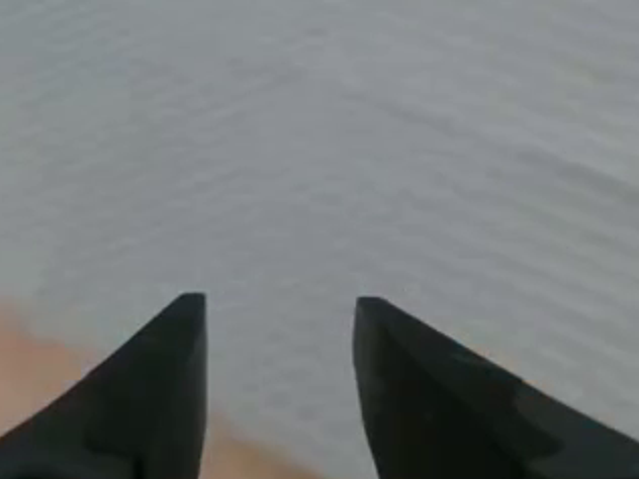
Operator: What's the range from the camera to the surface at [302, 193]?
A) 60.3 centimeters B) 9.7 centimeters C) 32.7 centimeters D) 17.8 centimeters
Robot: D
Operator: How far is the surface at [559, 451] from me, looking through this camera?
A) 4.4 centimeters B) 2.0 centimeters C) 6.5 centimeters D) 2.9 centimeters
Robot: C
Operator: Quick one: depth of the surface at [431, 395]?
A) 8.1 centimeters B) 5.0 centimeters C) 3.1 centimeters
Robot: A
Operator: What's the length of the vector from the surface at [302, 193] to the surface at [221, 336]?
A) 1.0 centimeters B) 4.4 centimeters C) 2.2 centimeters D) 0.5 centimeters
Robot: B
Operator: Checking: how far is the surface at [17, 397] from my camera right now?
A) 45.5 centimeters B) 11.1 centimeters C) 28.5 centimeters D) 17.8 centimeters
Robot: D
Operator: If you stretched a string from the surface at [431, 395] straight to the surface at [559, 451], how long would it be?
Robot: 1.8 centimeters
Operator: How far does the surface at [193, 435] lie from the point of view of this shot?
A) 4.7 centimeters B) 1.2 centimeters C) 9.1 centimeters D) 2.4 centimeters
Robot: C
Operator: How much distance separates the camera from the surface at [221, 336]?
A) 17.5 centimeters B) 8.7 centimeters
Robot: A
